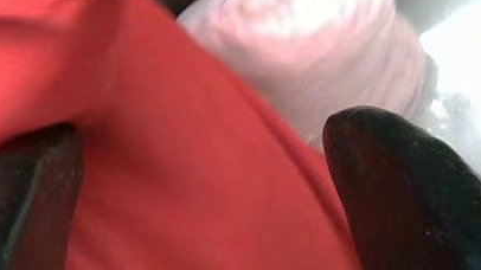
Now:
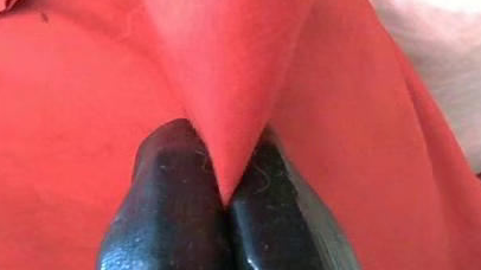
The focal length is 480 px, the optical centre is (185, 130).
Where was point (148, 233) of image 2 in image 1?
moved
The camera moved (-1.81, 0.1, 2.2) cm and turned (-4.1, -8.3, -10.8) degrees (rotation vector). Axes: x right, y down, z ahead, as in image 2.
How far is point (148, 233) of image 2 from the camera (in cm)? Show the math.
Same point in image 1: it moved, so can't triangulate
Depth by eye: about 5.9 cm
